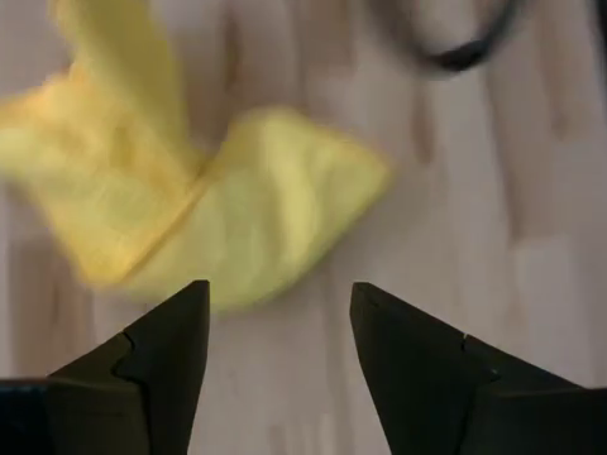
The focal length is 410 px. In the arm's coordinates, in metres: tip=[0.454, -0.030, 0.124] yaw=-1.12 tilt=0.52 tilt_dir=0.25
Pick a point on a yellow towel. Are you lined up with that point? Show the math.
Yellow towel: at (159, 190)
Spot straight below the gripper: (248, 300)
Error right in the picture ≈ -0.046 m
Error up in the picture ≈ 0.054 m
Picture right, in the arm's axes = (cos(yaw), sin(yaw)) = (cos(-1.12), sin(-1.12)) = (0.436, -0.900)
Picture up, in the arm's axes = (-sin(yaw), cos(yaw)) = (0.900, 0.436)
Move = error right × picture right + error up × picture up = -0.046 × (0.436, -0.900) + 0.054 × (0.900, 0.436) = (0.029, 0.065) m
New position = tip + move = (0.454, -0.030) + (0.029, 0.065) = (0.483, 0.035) m
Distance to move = √(0.029² + 0.065²) = 0.071 m
Lined up (within 0.02 m)? 0.071 ≥ 0.02, so no
